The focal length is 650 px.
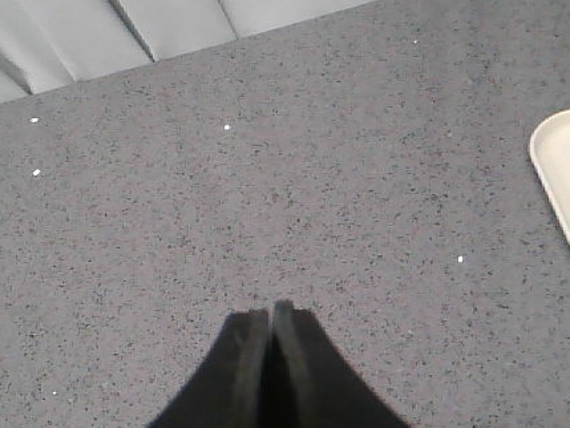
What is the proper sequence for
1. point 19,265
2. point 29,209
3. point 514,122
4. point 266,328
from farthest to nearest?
point 29,209 → point 19,265 → point 514,122 → point 266,328

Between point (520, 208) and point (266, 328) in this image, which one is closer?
point (266, 328)

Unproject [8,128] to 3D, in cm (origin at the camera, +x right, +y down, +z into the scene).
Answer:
(-28.0, -8.7, 65.6)

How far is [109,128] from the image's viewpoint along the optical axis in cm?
61.4

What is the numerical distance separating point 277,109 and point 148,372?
250 mm

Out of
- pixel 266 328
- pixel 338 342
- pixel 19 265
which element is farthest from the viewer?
pixel 19 265

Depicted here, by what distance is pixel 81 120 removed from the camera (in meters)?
0.63

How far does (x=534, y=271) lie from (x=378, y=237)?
0.10 m

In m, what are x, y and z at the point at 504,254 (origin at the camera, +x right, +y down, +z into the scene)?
(0.143, 0.026, 0.431)

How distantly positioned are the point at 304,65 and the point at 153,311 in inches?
10.39

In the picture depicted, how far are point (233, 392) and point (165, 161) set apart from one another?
0.50m

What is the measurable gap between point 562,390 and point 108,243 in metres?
0.34

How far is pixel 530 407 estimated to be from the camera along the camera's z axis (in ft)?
1.22

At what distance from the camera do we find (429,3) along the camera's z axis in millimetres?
600

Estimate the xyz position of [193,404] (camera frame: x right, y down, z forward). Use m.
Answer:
(-0.012, 0.024, 0.083)

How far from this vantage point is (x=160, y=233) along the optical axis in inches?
20.49

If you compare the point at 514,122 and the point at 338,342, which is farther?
the point at 514,122

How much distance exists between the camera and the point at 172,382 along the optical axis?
1.442 ft

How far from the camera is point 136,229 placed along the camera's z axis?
1.740 feet

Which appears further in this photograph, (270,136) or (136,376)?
(270,136)

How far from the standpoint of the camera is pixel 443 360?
0.40 meters

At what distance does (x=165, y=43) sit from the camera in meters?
0.64

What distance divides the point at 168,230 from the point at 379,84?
216 mm
